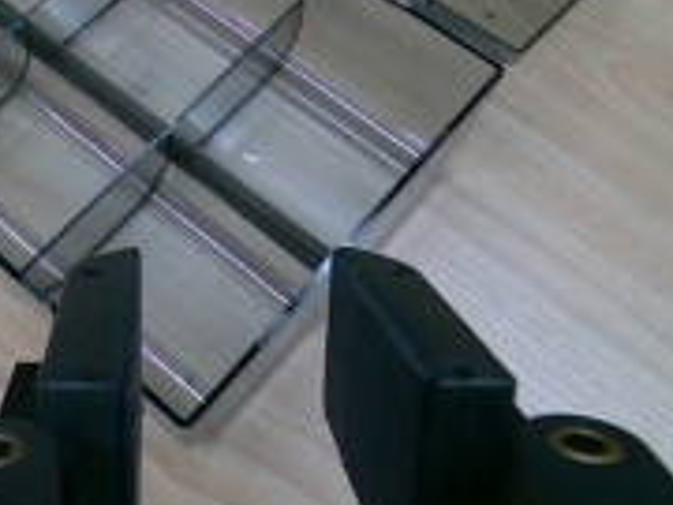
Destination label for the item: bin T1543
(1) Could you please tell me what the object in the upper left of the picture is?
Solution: A clear plastic divided organizer
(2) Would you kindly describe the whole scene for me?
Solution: A transparent, smoky-tinted plastic organizer with several compartments sits on a light wood-grain surface. Two black gripper fingers reach in from the bottom of the view, close to one corner of the organizer. Part of another clear, tinted plastic piece is visible at the top edge.
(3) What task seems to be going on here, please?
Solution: Possibly reaching for a compartment box
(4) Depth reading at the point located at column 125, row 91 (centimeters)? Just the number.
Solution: 25.3
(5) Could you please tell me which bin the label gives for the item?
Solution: T1543
